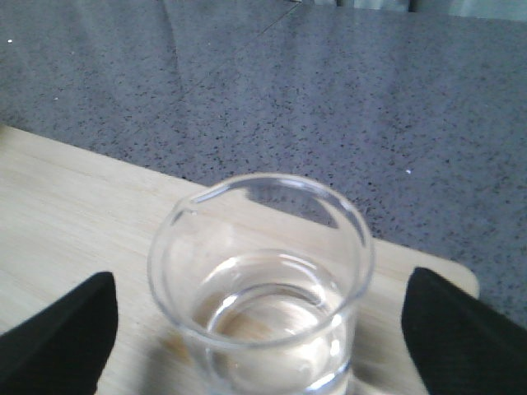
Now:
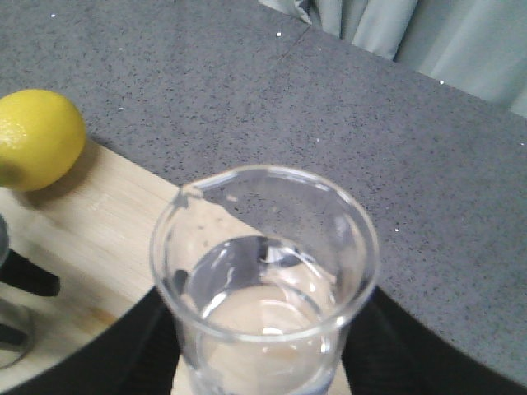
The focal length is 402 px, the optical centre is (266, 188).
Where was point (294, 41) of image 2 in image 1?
[279, 16]
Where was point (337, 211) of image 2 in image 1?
moved
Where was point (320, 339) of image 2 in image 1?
moved
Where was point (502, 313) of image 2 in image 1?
out of view
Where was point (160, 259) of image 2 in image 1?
moved
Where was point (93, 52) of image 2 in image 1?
[41, 59]
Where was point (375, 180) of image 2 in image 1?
[400, 119]
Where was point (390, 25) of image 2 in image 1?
out of view
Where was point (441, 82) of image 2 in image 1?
[478, 17]
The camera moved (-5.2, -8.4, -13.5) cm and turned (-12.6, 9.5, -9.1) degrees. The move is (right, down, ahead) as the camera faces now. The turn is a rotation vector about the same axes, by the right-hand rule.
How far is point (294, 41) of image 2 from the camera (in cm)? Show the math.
Same point in image 1: (279, 16)
Lens distortion: small
Without the rotation = (279, 16) rotated by (12.6, -9.5, 9.1) degrees = (248, -103)
Disparity in y = -103 − 41 = -144 px
Pixels from centre = -103 − 188 = -291 px
Depth = (focal length × move down − pixels from centre × move ahead) ÷ disparity = (402 × (-8.4) − (-291) × (-13.5)) ÷ (-144) = (-3376.8 − 3928.5) ÷ (-144) = -7305.3 ÷ (-144) = 50.7 cm
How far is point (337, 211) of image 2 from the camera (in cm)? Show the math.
Same point in image 1: it moved, so can't triangulate
Estimated depth ≈ 9.3 cm
